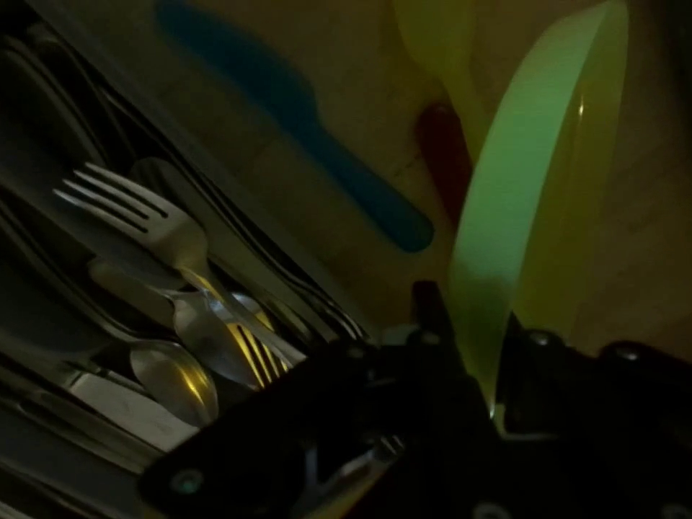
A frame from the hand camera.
the blue knife at pixel (301, 116) depth: 24.8 cm
Distance (point (134, 206), the blue knife at pixel (301, 116)): 8.5 cm
point (637, 251) distance from viewpoint: 32.5 cm
depth reading for point (86, 78): 21.4 cm
point (637, 251) to point (167, 297) straight line: 27.9 cm
point (406, 132) camera depth: 26.1 cm
